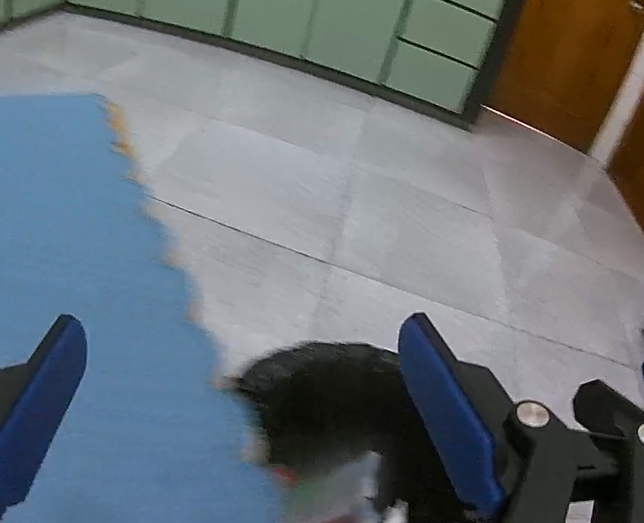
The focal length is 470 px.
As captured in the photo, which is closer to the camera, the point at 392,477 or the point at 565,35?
the point at 392,477

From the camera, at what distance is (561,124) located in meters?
2.421

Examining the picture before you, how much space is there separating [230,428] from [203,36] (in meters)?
2.122

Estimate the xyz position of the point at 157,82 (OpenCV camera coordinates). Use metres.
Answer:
(-0.591, -0.653, 1.531)

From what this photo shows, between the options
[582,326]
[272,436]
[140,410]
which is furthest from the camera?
[582,326]

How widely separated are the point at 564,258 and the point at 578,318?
29.3cm

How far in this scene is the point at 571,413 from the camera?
959 millimetres

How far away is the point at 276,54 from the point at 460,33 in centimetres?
83.2

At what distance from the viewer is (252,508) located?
0.162 metres

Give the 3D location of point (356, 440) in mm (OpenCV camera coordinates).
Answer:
(49, 225, 557)

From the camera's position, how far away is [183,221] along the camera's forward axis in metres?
1.039

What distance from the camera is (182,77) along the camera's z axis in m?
1.612

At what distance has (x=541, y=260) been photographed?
4.602 ft

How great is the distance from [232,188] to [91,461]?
1080mm

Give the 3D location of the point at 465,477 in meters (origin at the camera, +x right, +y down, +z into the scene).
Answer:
(0.030, 0.043, 0.082)

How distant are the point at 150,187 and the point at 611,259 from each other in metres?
1.659

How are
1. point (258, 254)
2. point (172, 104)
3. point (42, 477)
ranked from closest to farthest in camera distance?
1. point (42, 477)
2. point (258, 254)
3. point (172, 104)

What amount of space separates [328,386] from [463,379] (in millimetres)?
434

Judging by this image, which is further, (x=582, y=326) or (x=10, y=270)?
(x=582, y=326)

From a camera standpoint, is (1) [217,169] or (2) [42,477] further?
(1) [217,169]

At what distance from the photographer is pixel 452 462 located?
89 millimetres

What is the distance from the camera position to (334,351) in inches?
19.91

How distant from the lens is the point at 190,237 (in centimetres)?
101.0
